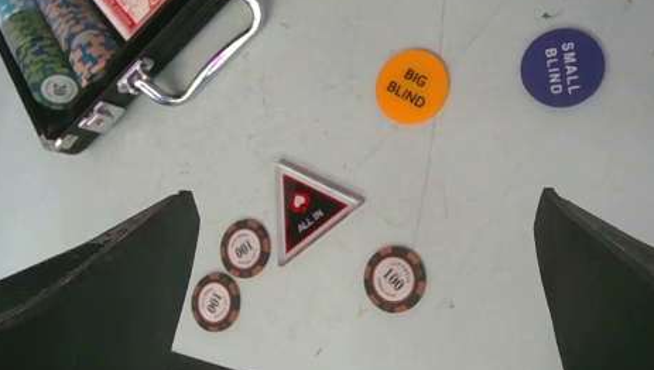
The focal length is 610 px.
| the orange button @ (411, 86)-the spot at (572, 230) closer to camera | the spot at (572, 230) |
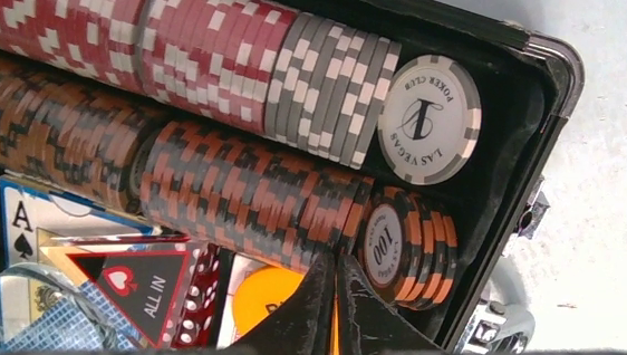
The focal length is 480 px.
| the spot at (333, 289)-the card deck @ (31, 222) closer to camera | the spot at (333, 289) |
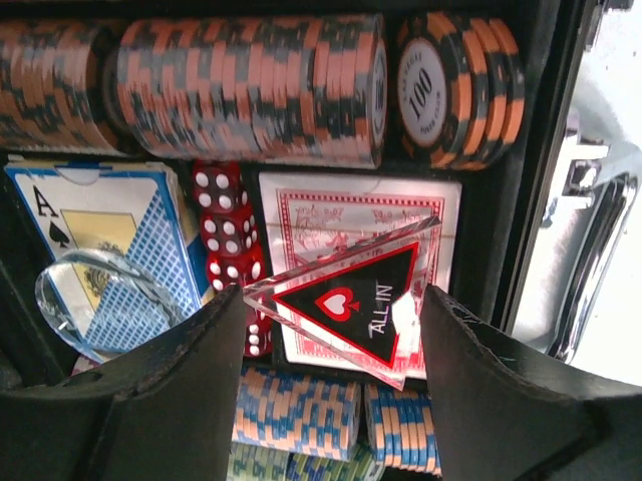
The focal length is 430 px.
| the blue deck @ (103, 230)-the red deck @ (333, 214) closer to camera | the red deck |
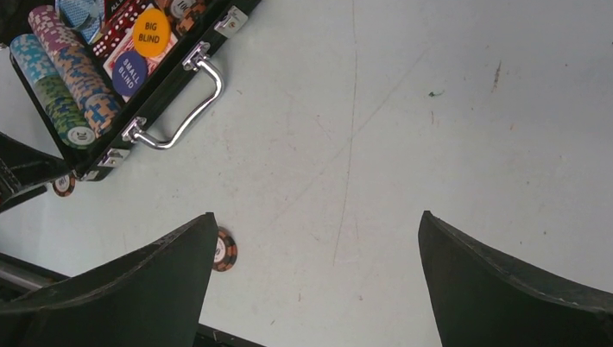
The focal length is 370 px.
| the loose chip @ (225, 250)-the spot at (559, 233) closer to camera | the spot at (559, 233) |
